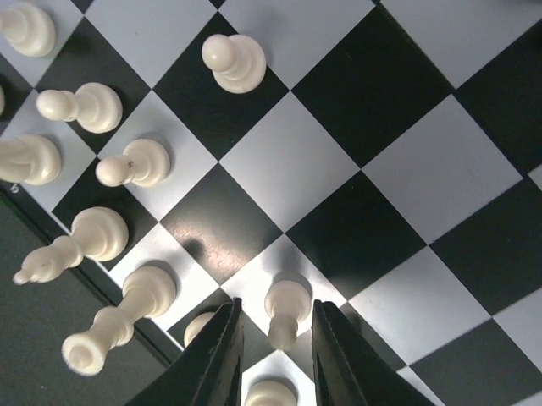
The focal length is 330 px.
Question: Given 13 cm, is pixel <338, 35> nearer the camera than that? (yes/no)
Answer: yes

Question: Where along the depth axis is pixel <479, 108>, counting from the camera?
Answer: 9.0 cm

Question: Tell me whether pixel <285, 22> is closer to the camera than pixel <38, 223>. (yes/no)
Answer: yes

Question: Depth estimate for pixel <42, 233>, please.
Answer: 12.8 cm

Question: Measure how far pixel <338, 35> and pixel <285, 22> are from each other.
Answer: 1.5 cm

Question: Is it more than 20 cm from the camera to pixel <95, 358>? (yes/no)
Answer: no

